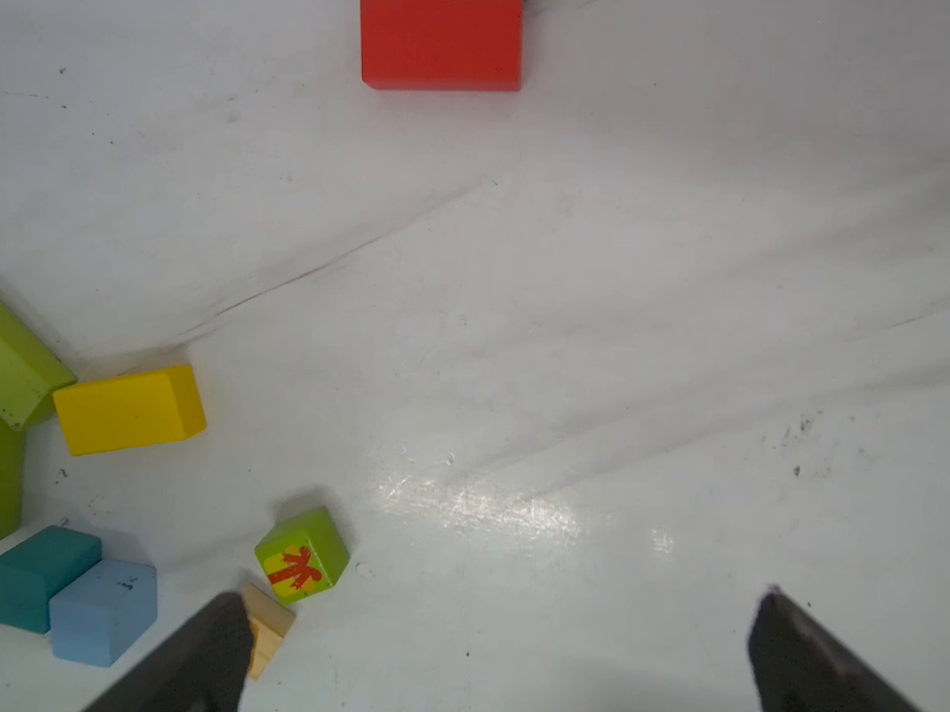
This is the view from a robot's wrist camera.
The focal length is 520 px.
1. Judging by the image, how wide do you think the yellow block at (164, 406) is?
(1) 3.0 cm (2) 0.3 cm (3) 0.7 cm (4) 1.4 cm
(1) 3.0 cm
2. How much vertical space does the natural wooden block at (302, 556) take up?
2.0 cm
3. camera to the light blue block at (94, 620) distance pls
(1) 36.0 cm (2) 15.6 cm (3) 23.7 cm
(3) 23.7 cm
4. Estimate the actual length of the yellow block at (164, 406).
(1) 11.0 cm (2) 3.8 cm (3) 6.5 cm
(3) 6.5 cm
